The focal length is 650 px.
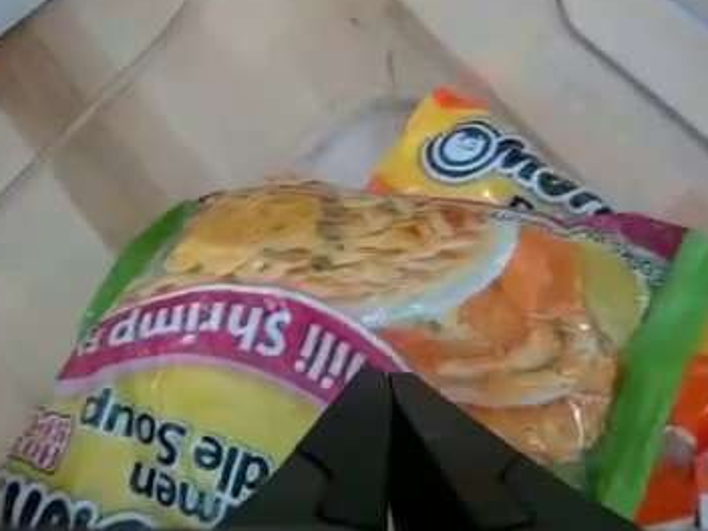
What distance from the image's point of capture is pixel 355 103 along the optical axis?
0.725 feet

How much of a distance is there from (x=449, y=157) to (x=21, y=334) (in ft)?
0.517

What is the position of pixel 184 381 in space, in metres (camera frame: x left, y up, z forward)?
(0.033, -0.022, 0.124)

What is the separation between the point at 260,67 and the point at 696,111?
0.466 ft

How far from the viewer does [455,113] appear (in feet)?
0.593

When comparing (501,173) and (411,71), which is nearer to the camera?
(501,173)

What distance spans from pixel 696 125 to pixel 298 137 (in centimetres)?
12.6

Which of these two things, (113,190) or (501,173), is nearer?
(501,173)

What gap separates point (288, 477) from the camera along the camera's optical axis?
0.066 metres

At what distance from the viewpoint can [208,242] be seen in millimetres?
143

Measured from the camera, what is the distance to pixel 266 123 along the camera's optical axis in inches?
8.80

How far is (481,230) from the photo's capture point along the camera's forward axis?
13.7 cm

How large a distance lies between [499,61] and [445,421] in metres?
0.165

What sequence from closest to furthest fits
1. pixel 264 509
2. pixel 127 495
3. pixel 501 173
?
pixel 264 509 → pixel 127 495 → pixel 501 173

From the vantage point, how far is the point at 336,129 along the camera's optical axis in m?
0.220

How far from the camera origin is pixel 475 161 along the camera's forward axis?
0.168 metres

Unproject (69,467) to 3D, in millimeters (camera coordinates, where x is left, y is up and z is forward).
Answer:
(56, -40, 124)

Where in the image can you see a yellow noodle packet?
[348, 357]
